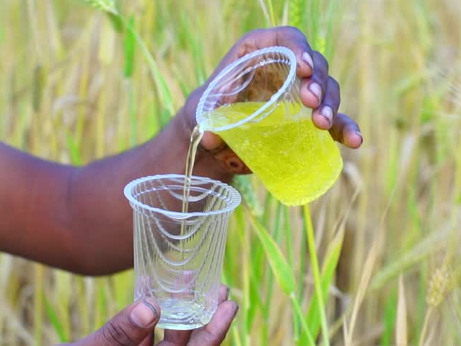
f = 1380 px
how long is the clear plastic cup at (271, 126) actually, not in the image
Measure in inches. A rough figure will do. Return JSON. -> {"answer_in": 4}
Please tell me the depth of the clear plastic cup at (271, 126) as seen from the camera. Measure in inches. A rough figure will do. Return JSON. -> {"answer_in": 35}
